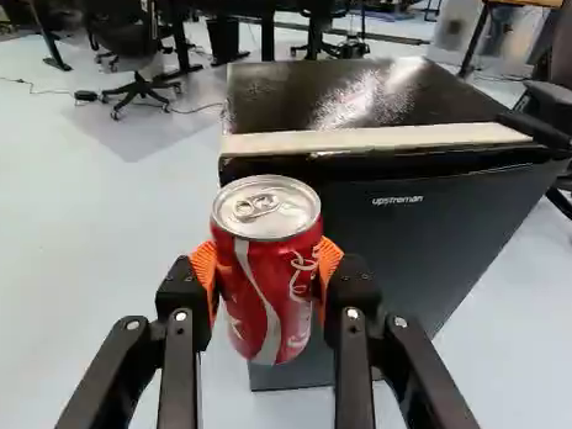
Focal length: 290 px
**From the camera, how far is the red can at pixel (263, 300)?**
About 0.15 m.

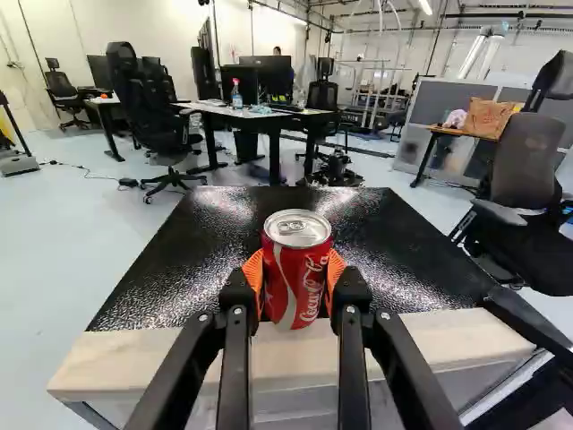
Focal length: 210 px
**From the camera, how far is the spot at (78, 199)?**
About 1.99 m.

